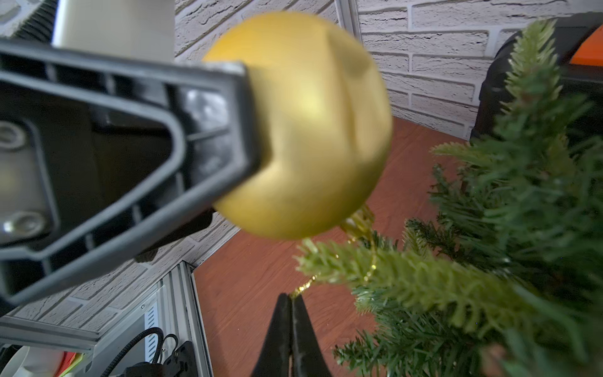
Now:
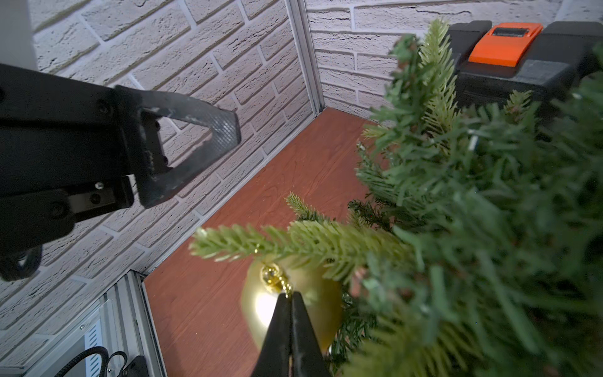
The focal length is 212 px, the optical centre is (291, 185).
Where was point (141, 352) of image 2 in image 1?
[190, 338]
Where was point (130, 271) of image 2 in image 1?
[182, 262]
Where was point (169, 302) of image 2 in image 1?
[215, 295]
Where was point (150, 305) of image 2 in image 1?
[198, 295]
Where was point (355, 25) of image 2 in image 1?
[413, 24]
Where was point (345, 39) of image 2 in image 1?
[400, 39]
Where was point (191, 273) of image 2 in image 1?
[234, 270]
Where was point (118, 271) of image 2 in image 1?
[173, 261]
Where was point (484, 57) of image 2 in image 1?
[594, 58]
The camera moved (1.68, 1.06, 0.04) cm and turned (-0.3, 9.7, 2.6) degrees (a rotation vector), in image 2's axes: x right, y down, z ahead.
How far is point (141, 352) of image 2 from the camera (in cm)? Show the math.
Same point in image 1: (190, 338)
Lens distortion: small, but non-square pixels can throw off triangulation
Depth by eye ≈ 43.7 cm
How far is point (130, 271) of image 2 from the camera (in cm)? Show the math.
Same point in image 1: (182, 262)
Lens distortion: small
Without the rotation = (182, 262) rotated by (0.3, -9.7, -2.6) degrees = (136, 275)
Parallax in x = 136 - 130 = 6 px, too small to triangulate
Depth by eye ≈ 57.7 cm
